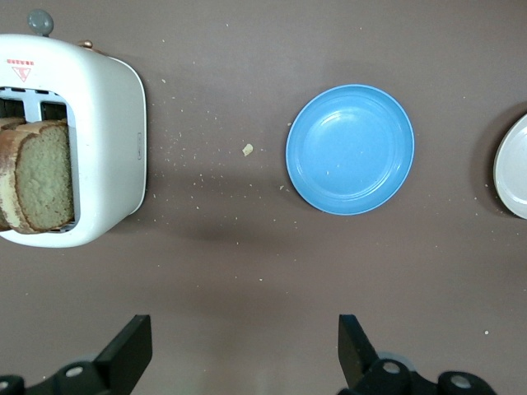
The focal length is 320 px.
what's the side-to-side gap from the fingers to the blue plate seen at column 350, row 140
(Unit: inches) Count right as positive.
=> 5.5
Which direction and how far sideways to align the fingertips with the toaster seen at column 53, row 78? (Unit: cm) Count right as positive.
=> -19.8
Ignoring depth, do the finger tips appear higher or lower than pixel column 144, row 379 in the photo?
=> Higher.
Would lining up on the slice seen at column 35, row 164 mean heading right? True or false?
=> False.
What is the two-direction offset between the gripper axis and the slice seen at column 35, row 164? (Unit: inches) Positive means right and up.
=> -8.0, 3.3
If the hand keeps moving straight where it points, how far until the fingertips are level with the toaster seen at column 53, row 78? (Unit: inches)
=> 6.3
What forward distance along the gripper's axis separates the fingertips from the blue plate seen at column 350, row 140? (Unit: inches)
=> 13.5
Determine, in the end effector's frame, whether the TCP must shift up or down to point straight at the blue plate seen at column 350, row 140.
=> up
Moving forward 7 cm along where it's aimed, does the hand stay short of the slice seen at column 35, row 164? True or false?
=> True.
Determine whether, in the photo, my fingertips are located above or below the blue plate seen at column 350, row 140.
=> Below.
